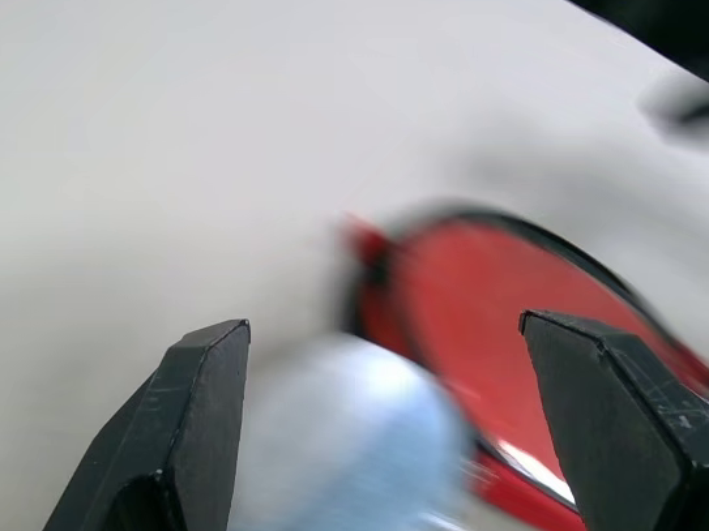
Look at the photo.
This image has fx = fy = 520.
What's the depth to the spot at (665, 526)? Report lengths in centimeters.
6 centimeters
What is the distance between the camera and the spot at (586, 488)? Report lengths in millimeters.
81 millimeters
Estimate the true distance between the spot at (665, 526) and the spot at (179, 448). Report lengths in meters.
0.06 meters
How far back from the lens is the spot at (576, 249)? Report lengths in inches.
13 inches
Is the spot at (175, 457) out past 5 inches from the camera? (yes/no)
no
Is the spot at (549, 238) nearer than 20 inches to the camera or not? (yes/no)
yes
